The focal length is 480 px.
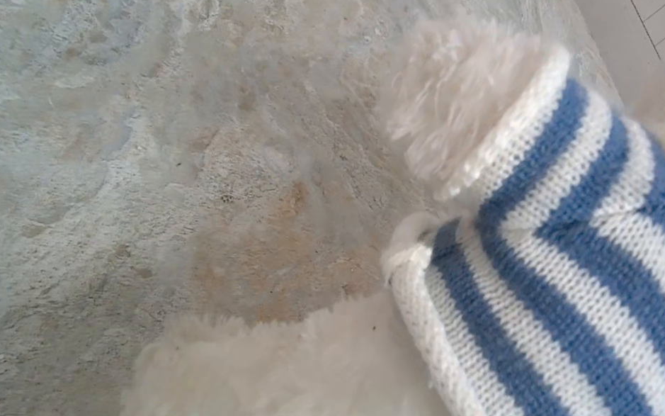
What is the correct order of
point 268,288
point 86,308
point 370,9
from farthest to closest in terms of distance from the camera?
point 370,9, point 268,288, point 86,308

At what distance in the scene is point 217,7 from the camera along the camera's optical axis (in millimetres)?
331

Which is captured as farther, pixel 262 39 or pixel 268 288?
pixel 262 39

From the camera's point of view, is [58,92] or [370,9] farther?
[370,9]

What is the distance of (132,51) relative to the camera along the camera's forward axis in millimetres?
286

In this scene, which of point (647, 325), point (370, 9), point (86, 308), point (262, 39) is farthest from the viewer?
point (370, 9)

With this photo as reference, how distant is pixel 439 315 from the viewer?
11.6 centimetres

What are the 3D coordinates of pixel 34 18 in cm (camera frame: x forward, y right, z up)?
(26.7, -14.3, 8.4)

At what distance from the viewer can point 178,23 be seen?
0.310 m

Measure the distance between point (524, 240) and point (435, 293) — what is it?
0.084 ft

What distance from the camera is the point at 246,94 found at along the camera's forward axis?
31.2cm

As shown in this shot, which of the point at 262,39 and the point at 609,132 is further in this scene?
the point at 262,39

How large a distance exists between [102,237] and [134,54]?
4.09 inches

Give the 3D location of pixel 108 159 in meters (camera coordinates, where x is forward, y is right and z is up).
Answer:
(0.252, -0.107, 0.020)

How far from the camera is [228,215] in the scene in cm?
27.0

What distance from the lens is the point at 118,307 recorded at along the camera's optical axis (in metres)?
0.224

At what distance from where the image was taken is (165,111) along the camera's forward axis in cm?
27.9

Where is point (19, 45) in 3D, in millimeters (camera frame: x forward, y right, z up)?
(257, -146, 70)

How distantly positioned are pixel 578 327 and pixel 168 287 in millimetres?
191

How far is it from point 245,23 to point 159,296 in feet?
0.604

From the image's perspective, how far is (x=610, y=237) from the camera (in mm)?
107

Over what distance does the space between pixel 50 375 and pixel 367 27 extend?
317 millimetres
